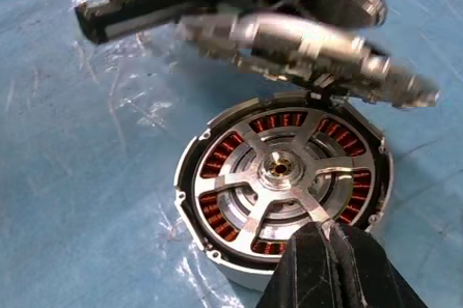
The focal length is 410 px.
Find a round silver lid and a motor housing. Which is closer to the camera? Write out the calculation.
Round silver lid: at (306, 50), depth ≈ 11.4 cm
Motor housing: at (230, 251), depth ≈ 15.9 cm
Comparison: 11.4 < 15.9
Answer: round silver lid
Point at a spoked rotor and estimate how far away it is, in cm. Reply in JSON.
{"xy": [280, 163], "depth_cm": 17.2}
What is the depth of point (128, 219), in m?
0.212
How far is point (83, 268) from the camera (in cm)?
20.1
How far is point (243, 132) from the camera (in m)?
0.185
